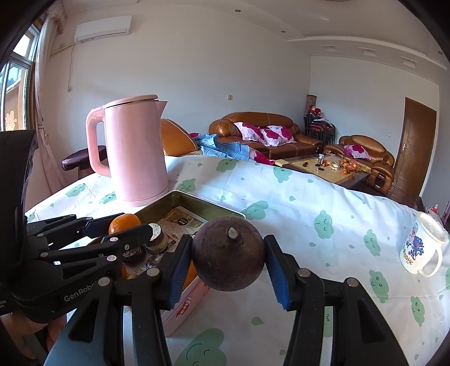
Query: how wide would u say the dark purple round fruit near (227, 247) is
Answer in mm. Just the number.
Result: 45
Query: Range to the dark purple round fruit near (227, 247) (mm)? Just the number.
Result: 94
